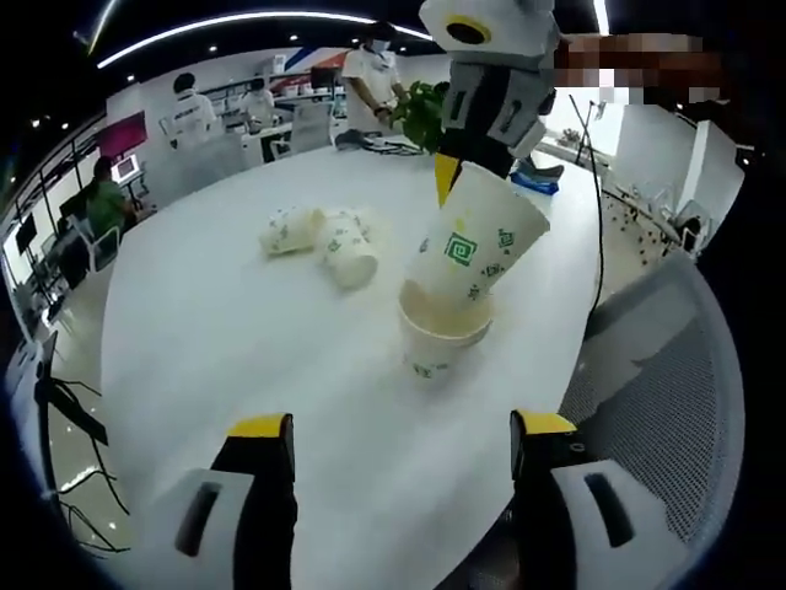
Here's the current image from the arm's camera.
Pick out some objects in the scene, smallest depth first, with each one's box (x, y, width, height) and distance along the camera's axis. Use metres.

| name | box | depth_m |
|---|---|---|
| green potted plant | [392, 81, 56, 73] | 0.692 |
| blue object | [510, 172, 49, 23] | 0.742 |
| white office chair | [270, 101, 63, 59] | 1.927 |

